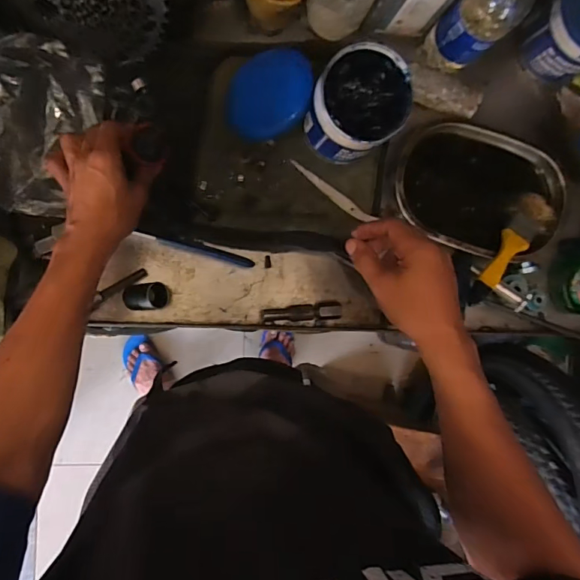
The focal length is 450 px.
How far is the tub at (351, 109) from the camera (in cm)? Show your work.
Opposite edges: (358, 42), (357, 159)
True span ≈ 12.9 cm
Apparent span = √((358 − 357)² + (159 − 42)²) = 117 px
Depth = focal length × true span / apparent span = 450 × 12.9 / 117 = 49.6 cm
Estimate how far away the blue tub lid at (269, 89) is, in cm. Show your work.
Opposite edges: (270, 49), (269, 140)
True span ≈ 10.7 cm
Apparent span = √((270 − 269)² + (140 − 49)²) = 91 px
Depth = focal length × true span / apparent span = 450 × 10.7 / 91 = 52.9 cm
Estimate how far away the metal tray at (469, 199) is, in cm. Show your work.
Opposite edges: (394, 190), (565, 190)
True span ≈ 21.6 cm
Apparent span = 565 − 394 = 171 px
Depth = focal length × true span / apparent span = 450 × 21.6 / 171 = 56.8 cm
